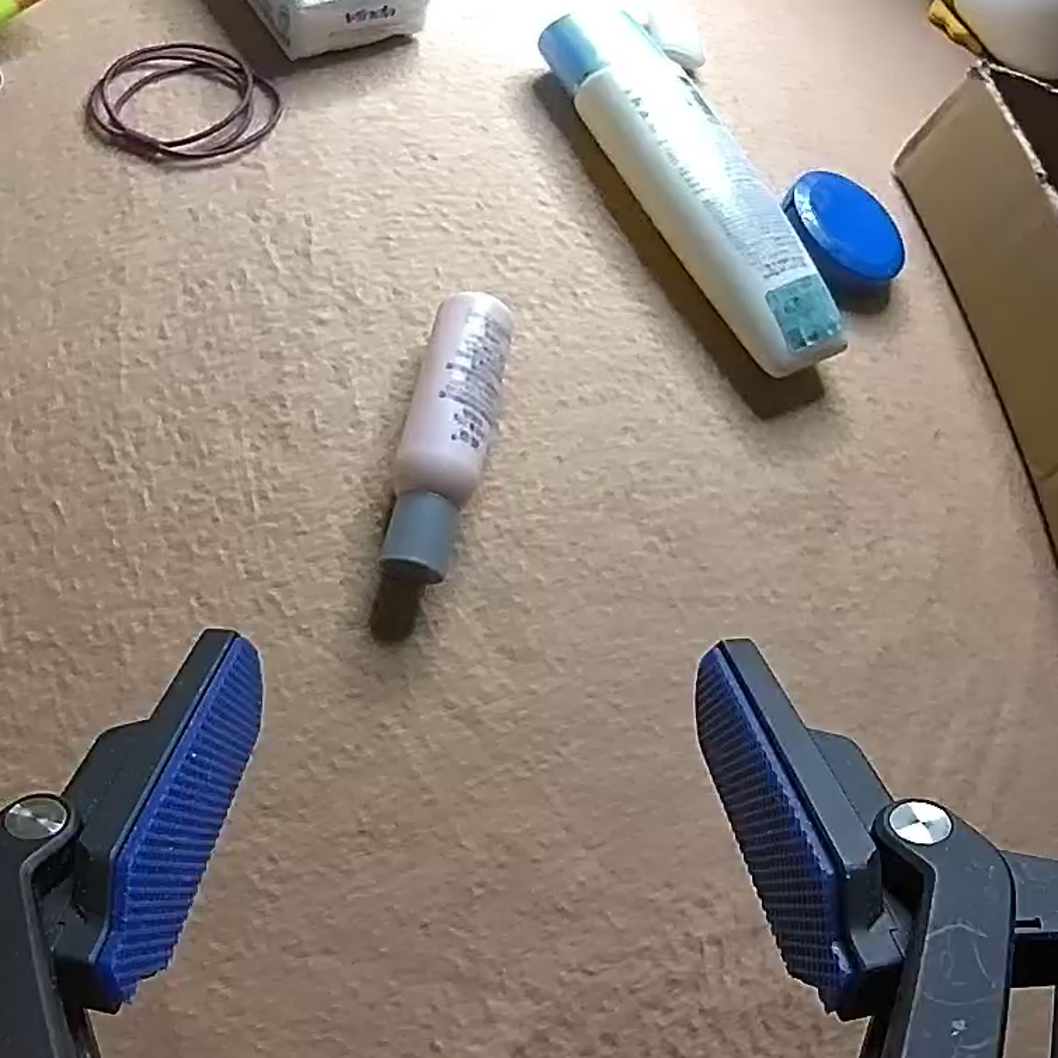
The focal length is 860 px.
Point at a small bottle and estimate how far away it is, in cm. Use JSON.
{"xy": [455, 402], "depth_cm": 20.0}
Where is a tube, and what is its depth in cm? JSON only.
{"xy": [681, 160], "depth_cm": 25.5}
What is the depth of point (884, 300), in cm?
29.2
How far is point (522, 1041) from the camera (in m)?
0.153
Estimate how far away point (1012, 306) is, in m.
0.275
